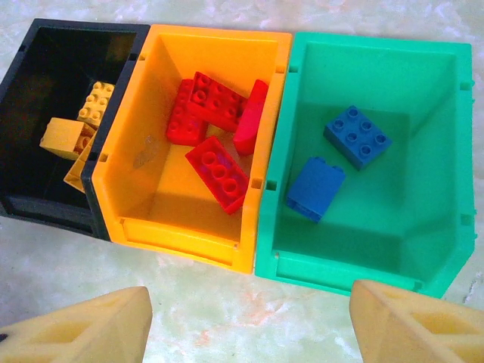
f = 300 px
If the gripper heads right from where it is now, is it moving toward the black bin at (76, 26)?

Nope

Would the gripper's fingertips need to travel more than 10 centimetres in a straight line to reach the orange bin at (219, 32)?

Yep

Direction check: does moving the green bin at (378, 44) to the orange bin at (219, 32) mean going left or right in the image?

Left

